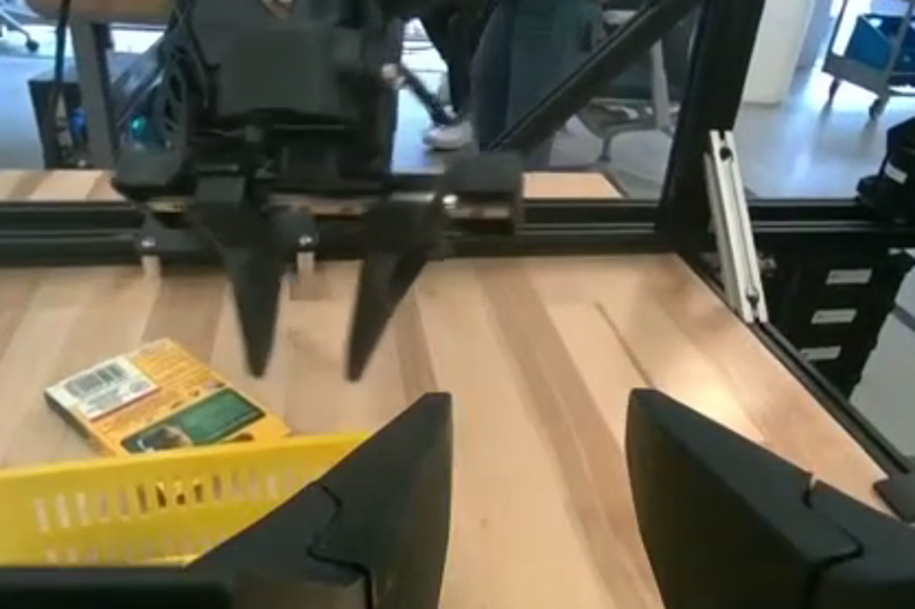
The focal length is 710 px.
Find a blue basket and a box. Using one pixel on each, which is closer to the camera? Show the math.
Blue basket: pixel (876, 27), depth ≈ 390.6 cm
Box: pixel (145, 401), depth ≈ 37.2 cm
Compare the depths: 37.2 < 390.6
Closer to the camera: box
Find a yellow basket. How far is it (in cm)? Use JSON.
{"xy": [141, 509], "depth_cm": 27.6}
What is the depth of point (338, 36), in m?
0.270
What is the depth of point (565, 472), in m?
0.367
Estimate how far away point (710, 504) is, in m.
0.077
